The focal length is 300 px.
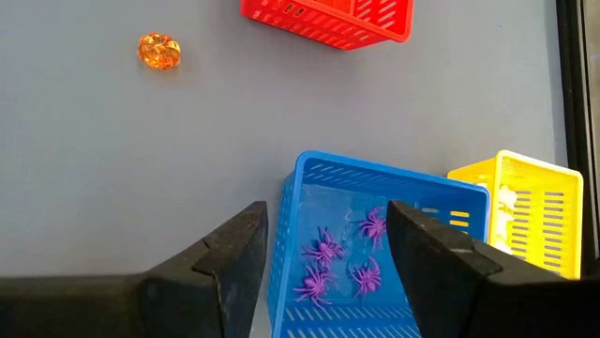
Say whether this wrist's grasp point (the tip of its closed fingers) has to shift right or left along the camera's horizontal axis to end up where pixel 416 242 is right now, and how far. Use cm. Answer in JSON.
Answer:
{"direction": "right", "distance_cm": 2.3}

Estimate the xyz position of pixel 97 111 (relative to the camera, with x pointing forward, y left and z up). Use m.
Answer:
(0.177, 0.116, 0.034)

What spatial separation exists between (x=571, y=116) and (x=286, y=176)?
364 millimetres

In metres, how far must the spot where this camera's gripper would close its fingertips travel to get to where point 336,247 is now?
0.128

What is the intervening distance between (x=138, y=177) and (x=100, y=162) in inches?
0.85

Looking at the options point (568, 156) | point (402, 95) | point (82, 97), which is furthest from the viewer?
point (568, 156)

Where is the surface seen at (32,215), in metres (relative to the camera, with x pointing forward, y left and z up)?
(0.162, 0.142, -0.025)

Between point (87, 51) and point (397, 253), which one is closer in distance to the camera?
point (397, 253)

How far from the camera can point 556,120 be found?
0.352 meters

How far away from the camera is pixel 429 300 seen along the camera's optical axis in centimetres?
7.9

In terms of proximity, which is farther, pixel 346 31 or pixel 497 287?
pixel 346 31

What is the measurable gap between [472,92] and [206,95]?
25.5 centimetres

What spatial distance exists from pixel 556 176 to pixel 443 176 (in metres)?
0.092

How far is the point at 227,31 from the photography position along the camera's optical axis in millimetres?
208

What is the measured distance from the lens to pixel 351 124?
9.59 inches

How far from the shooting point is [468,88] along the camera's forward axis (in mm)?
298

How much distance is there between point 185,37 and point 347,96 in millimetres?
125

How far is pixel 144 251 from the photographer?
0.182 metres

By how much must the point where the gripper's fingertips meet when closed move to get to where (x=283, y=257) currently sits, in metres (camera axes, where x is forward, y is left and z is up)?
(0.053, 0.018, -0.029)

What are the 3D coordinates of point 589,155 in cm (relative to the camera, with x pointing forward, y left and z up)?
(34.6, -33.5, 1.5)

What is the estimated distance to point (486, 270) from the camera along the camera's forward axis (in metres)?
0.060

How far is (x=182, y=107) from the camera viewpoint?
7.67 inches

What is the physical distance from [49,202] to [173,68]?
0.342ft

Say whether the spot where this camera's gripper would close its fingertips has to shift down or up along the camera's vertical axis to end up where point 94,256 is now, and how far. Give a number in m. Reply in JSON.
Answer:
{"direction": "down", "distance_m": 0.032}

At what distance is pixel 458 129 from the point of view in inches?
11.43

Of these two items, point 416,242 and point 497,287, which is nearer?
point 497,287

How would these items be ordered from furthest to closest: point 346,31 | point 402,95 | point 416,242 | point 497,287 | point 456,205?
point 402,95
point 456,205
point 346,31
point 416,242
point 497,287
